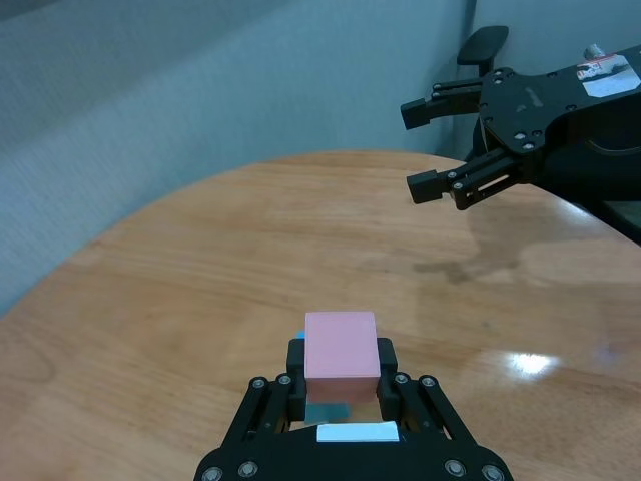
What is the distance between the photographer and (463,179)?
8.81 inches

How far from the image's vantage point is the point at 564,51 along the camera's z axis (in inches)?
40.89

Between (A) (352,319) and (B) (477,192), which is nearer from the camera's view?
(A) (352,319)

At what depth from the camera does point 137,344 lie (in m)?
0.327

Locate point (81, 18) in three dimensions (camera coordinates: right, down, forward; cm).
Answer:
(-22.3, -21.5, 37.1)

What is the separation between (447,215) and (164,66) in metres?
0.358

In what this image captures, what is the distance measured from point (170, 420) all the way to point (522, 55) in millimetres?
1249

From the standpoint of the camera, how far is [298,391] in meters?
0.149

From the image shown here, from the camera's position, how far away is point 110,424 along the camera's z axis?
11.01 inches

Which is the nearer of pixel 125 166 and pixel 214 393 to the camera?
pixel 214 393

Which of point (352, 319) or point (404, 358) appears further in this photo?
point (404, 358)

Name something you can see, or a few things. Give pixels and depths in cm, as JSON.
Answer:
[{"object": "pink cube", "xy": [341, 343], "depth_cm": 16.4}]

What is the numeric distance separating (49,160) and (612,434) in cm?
49.9

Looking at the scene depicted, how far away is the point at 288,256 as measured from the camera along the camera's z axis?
14.43 inches

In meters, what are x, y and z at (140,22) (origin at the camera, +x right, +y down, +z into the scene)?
(-0.187, -0.237, 0.415)

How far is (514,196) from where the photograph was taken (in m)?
0.364

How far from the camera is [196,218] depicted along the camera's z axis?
433mm

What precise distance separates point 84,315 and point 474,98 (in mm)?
378
